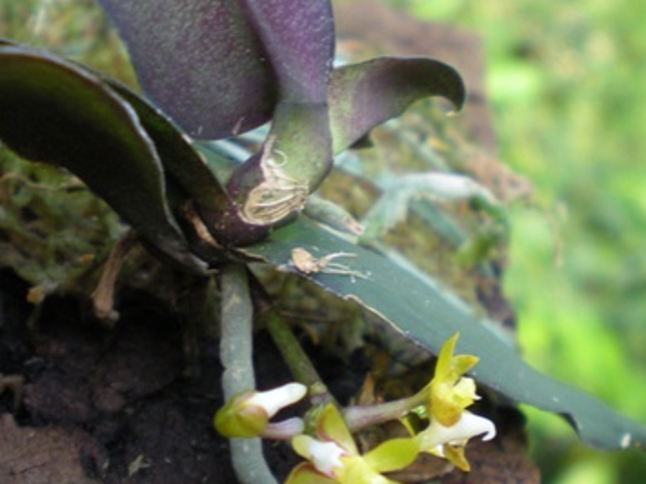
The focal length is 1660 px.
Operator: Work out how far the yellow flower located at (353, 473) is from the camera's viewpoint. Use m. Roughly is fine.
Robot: 0.16
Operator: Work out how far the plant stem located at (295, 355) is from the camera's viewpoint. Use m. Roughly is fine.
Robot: 0.18
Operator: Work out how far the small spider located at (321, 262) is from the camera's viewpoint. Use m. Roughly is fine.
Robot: 0.17
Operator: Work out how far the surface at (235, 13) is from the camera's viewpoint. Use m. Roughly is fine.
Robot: 0.18
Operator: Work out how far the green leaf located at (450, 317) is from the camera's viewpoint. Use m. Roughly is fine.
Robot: 0.18
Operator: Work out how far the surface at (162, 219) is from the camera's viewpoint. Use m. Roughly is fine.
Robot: 0.17
